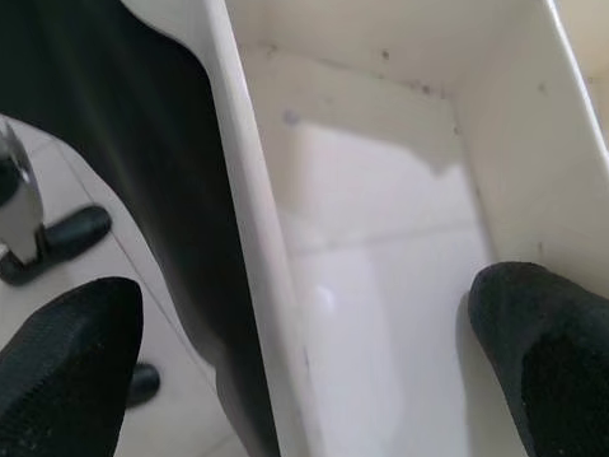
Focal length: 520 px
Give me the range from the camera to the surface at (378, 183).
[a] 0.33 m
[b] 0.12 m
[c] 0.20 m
[b] 0.12 m
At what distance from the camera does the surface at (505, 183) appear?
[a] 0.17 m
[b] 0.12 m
[b] 0.12 m
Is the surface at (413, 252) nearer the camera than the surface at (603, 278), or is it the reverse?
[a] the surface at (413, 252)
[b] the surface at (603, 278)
[b] the surface at (603, 278)
